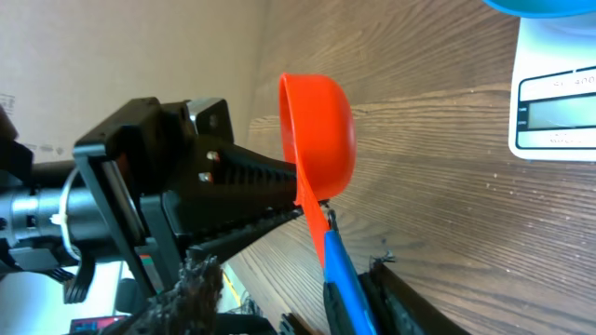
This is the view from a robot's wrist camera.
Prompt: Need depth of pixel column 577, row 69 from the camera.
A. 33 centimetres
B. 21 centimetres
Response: B

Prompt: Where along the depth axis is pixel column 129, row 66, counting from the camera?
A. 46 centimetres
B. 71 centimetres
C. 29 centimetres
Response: B

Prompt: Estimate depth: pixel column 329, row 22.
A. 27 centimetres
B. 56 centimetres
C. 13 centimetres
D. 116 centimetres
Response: B

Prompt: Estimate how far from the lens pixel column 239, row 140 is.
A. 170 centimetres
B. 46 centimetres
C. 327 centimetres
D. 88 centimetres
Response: D

